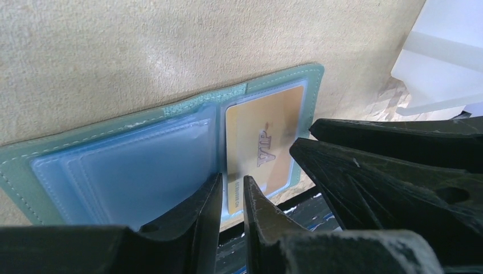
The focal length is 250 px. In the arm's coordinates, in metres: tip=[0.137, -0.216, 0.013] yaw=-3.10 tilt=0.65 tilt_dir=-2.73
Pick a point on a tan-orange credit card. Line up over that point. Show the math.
Tan-orange credit card: at (262, 119)
Spot straight below the gripper: (229, 176)
Gap right in the picture ≈ 0.024 m
Gap up in the picture ≈ 0.033 m
Picture right, in the arm's axes = (cos(yaw), sin(yaw)) = (cos(-3.10), sin(-3.10)) = (-0.999, -0.042)
Picture up, in the arm's axes = (-sin(yaw), cos(yaw)) = (0.042, -0.999)
Move = gap right · picture right + gap up · picture up = 0.024 · (-0.999, -0.042) + 0.033 · (0.042, -0.999) = (-0.023, -0.034) m
New position = tip + move = (0.137, -0.216) + (-0.023, -0.034) = (0.114, -0.250) m
Distance to move = √((-0.023)² + (-0.034)²) = 0.041 m
Lined up to begin with (within 0.02 m)? 0.041 ≥ 0.02, so no
